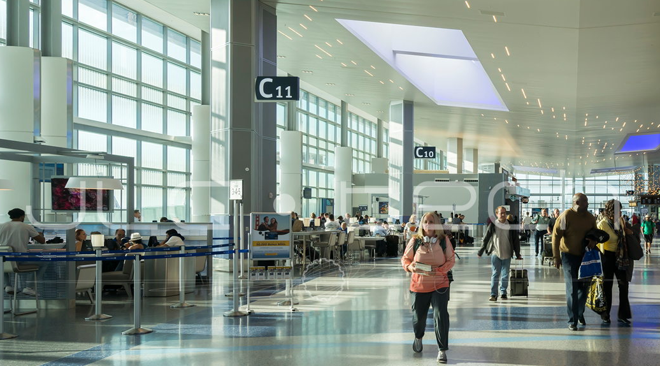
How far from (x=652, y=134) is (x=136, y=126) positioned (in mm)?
22449

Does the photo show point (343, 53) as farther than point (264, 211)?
Yes

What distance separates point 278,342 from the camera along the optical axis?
18.9ft

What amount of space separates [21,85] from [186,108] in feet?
33.7

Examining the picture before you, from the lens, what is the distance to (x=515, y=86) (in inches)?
728

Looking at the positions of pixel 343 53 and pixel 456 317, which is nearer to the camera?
pixel 456 317

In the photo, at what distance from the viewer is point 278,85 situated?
454 inches

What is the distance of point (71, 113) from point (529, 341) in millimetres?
13124

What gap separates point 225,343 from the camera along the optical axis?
5678 millimetres

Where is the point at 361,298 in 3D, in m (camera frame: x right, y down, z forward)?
(0.48, 1.77, 8.79)

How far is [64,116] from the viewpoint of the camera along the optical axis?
14706mm

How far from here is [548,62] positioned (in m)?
14.8

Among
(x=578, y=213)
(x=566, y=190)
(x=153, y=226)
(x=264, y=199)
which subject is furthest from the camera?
(x=566, y=190)

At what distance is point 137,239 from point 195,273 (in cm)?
118

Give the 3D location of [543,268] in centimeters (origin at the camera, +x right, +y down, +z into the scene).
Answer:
(501, 201, 1357)

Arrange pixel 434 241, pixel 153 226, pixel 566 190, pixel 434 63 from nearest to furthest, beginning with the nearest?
pixel 434 241 → pixel 153 226 → pixel 434 63 → pixel 566 190

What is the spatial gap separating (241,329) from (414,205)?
846 inches

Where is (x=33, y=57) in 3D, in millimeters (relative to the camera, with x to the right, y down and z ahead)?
(-6841, -2887, 13172)

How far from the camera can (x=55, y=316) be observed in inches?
288

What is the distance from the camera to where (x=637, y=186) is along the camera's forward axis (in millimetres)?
35160

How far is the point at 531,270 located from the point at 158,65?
15.2 metres

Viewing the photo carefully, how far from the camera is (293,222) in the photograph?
48.3ft

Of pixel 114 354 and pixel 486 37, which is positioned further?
pixel 486 37
